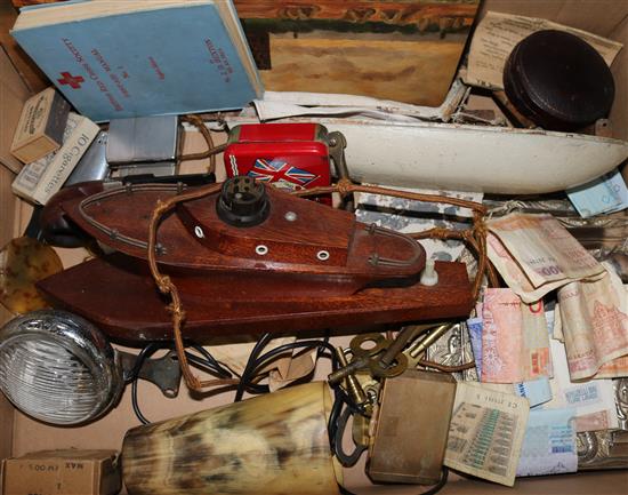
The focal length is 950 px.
Actual length of the wooden model boat hull at (x=236, y=311), please. [centimeters]
36.0
How far from the camera would you say the wooden model boat hull at (x=236, y=311) is? [centimeters]
78.2
